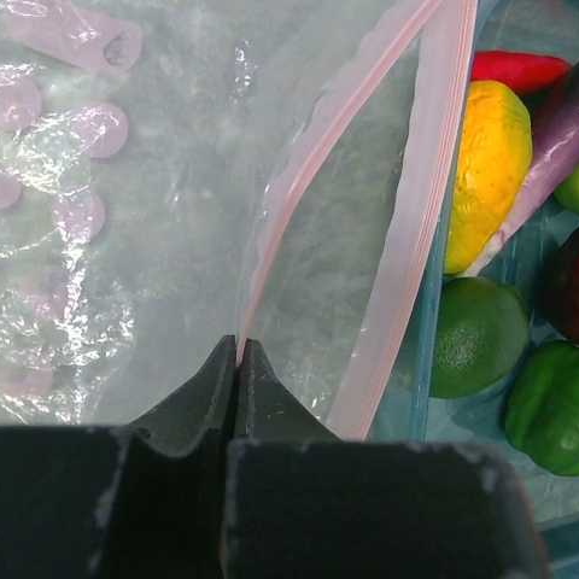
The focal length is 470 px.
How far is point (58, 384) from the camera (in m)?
0.241
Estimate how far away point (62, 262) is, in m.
0.234
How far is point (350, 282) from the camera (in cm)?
29.7
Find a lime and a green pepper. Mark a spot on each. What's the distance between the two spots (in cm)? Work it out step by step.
Lime: at (483, 331), depth ≈ 25.9 cm
Green pepper: at (573, 395), depth ≈ 31.3 cm
Offset in the image plane ≈ 9.9 cm
Depth offset = 31.3 - 25.9 = 5.4 cm
Distance = √(offset in the image plane² + depth offset²) = √(9.9² + 5.4²) = 11.3 cm
